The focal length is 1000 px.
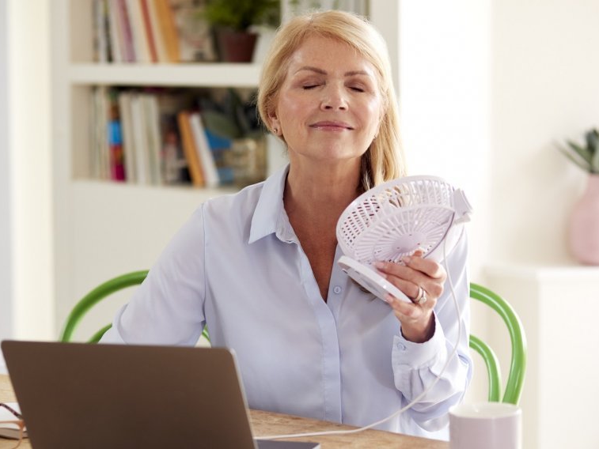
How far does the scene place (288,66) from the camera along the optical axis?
1683 millimetres

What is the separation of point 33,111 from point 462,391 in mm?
2653

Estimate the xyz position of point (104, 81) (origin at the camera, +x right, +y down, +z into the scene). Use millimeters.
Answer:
(-664, -485, 3409)

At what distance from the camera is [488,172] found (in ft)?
9.28

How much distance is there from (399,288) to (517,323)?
358 mm

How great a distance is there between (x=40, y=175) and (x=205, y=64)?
102 centimetres

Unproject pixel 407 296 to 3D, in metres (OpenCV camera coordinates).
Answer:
(0.15, 0.10, 1.42)

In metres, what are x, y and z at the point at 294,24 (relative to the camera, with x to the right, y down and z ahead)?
(-0.01, -0.34, 1.69)

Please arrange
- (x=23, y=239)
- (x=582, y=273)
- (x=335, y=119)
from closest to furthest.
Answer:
(x=335, y=119), (x=582, y=273), (x=23, y=239)

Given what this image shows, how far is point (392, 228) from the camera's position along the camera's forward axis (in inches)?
54.2

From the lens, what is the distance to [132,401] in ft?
3.83

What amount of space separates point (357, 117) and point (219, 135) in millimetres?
1644

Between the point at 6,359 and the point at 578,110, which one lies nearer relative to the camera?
the point at 6,359

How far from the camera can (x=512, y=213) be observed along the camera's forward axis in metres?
2.87

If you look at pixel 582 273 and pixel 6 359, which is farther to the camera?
pixel 582 273

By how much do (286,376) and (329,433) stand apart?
0.79 feet

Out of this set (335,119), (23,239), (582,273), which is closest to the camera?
(335,119)

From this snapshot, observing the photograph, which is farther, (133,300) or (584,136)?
(584,136)

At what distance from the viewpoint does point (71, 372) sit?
118 cm

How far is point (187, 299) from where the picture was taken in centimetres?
171

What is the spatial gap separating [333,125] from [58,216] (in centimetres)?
222

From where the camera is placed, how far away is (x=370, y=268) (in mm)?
1427

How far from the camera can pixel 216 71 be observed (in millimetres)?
3112
